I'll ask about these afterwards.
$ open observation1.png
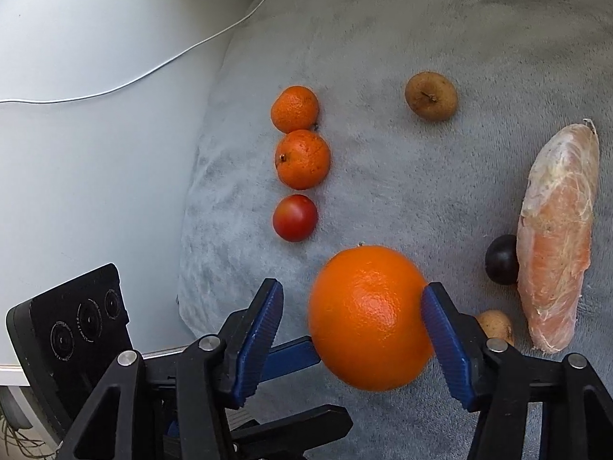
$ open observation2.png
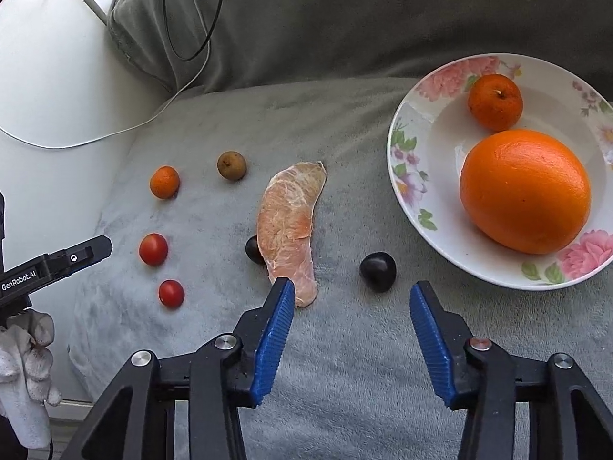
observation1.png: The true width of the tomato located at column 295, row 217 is 3 centimetres.
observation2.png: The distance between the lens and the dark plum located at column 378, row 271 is 17 centimetres.
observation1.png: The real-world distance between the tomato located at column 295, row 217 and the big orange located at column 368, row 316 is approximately 10 centimetres.
